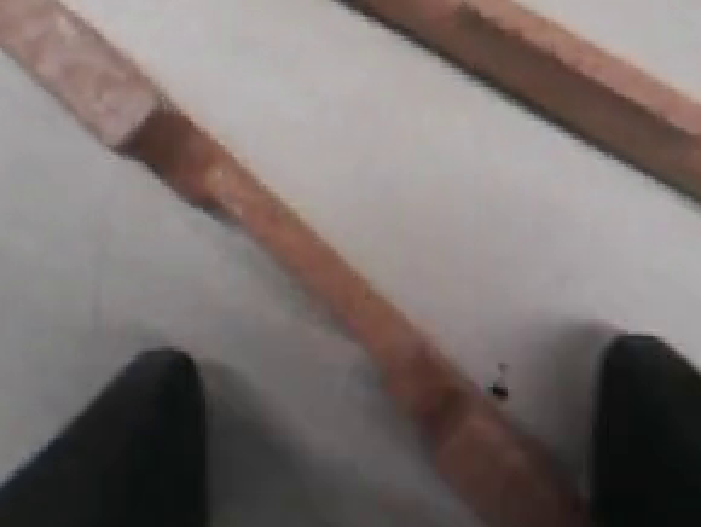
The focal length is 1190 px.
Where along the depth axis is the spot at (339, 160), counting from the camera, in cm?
~13.0 cm

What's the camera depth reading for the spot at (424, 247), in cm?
~13.0 cm

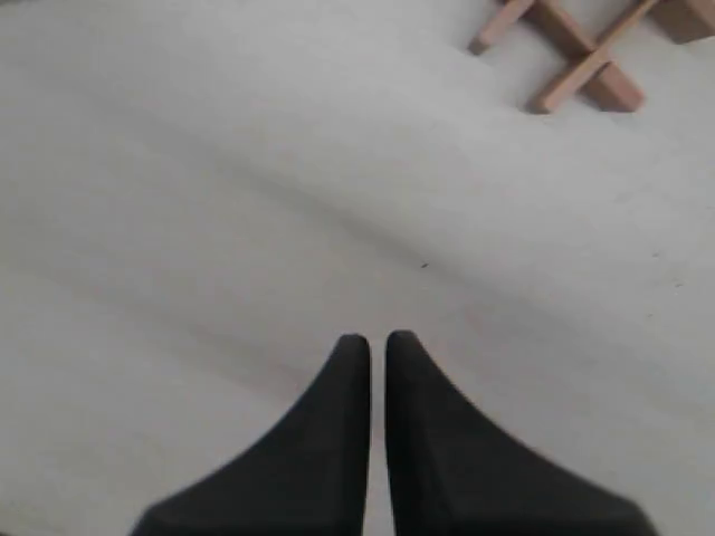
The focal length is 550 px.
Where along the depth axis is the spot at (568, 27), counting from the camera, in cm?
~18.6 cm

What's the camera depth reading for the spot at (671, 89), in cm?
~20.5 cm

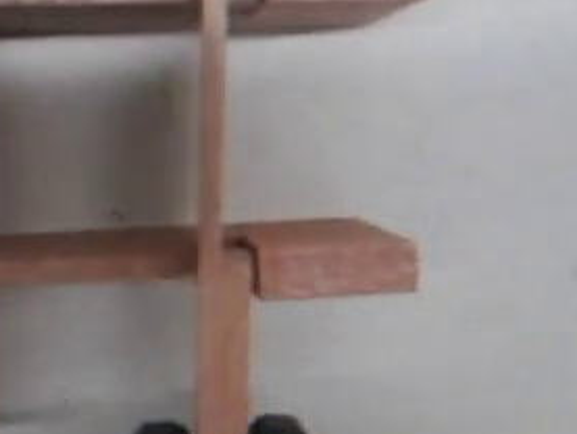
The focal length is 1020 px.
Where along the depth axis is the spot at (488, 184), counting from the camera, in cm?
~14.5 cm

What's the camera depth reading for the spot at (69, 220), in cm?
~13.5 cm

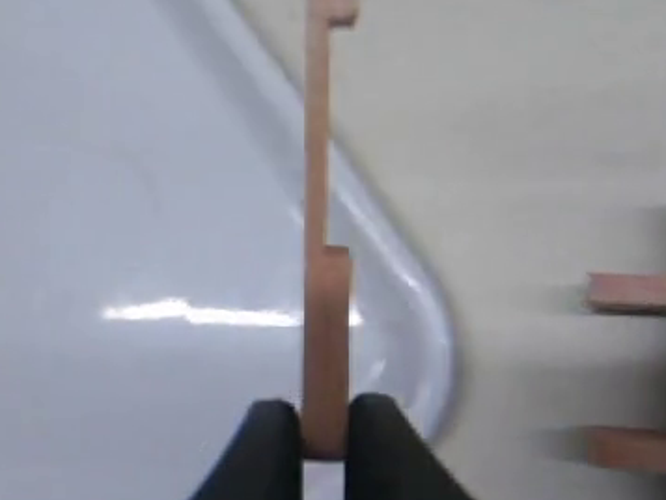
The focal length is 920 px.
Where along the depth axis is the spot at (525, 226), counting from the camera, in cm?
~22.3 cm

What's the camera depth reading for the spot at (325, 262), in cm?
~10.3 cm

